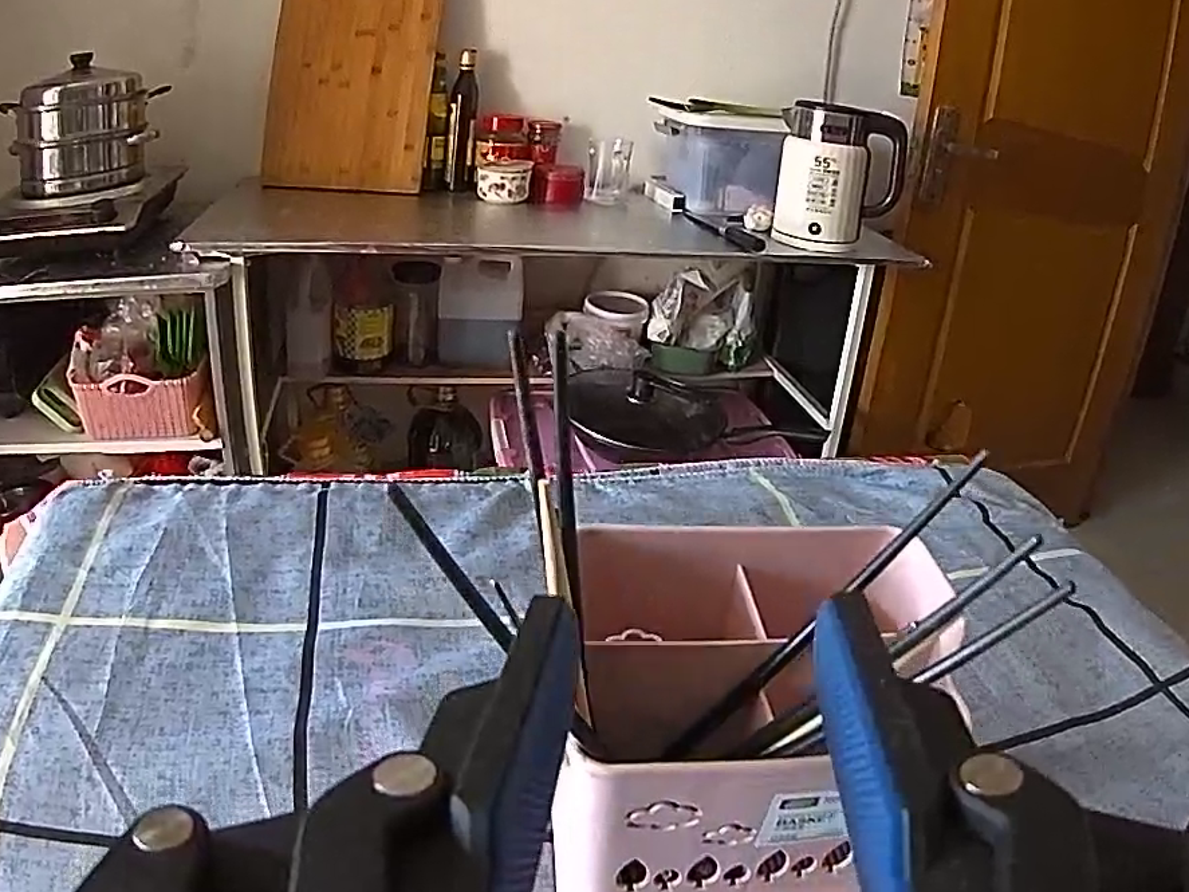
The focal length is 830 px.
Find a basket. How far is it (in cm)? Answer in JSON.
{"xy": [134, 405], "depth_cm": 100.8}
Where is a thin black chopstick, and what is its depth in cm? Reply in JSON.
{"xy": [759, 678], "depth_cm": 28.8}
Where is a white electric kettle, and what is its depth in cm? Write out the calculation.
Location: (819, 211)
Opposite edges: (834, 249), (848, 107)
Apparent span = sqrt((848 - 834)^2 + (249 - 107)^2) = 143 px
Real span: about 23.0 cm
Distance from the camera = focal length * real span / apparent span = 830 * 23.0 / 143 = 133.5 cm
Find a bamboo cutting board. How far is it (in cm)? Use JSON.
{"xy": [357, 18], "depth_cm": 126.2}
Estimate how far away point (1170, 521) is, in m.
2.128
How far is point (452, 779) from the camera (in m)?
0.078
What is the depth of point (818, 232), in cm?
128.6
